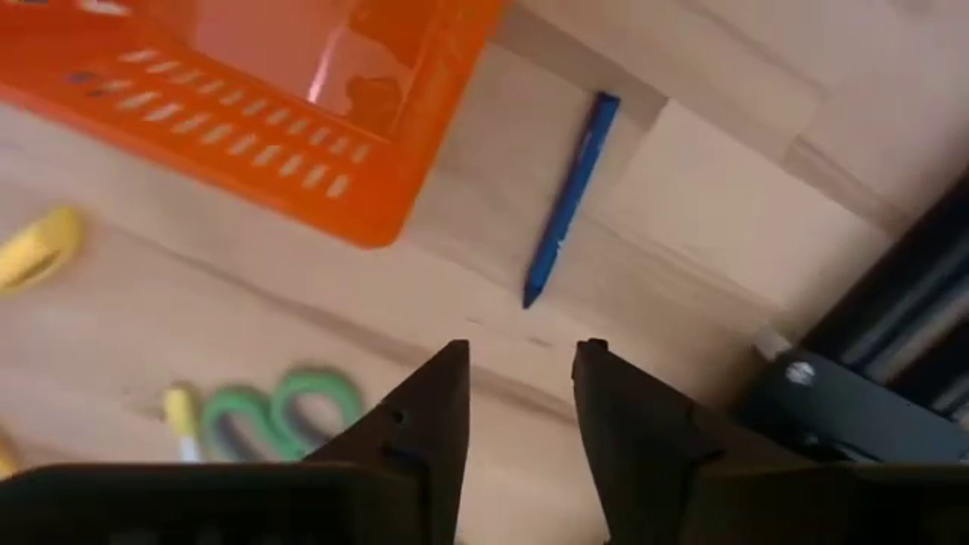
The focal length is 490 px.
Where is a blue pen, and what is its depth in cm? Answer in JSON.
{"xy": [607, 103], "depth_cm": 16.8}
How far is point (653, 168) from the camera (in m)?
0.181
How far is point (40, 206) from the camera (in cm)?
18.4
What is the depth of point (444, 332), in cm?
21.1
